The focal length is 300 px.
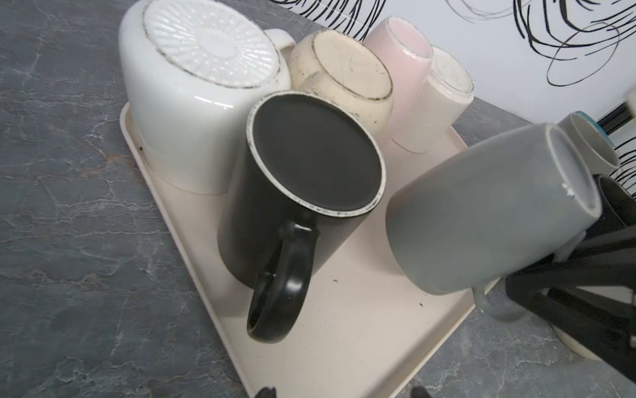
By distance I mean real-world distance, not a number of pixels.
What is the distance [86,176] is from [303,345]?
17.4 centimetres

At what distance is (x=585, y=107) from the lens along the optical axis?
64.0 centimetres

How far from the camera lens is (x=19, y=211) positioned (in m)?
0.186

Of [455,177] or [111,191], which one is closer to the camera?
[455,177]

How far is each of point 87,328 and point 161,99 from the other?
11.9 cm

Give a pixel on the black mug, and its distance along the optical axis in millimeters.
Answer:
(316,159), 158 millimeters

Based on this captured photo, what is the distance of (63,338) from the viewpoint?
160 mm

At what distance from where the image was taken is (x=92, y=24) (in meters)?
0.283

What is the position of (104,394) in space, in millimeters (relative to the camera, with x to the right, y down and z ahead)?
(-106, 92, 153)

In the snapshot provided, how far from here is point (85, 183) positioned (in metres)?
0.208

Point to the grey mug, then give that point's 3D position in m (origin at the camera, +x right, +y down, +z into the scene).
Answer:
(475, 214), at (0.088, 0.008, 0.160)

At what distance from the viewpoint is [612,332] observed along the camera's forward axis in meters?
0.142

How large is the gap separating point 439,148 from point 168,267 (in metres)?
0.346

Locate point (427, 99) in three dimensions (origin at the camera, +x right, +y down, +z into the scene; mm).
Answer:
(118, -98, 322)

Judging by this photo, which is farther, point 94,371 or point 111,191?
point 111,191

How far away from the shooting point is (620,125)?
0.651 metres

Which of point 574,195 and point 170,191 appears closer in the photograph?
point 574,195

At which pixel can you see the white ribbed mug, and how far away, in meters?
(195, 93), 0.164 meters

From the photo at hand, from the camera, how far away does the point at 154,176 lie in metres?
0.226

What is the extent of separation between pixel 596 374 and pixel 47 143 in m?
0.536

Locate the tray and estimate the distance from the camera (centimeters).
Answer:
(381, 318), 23.1 centimeters
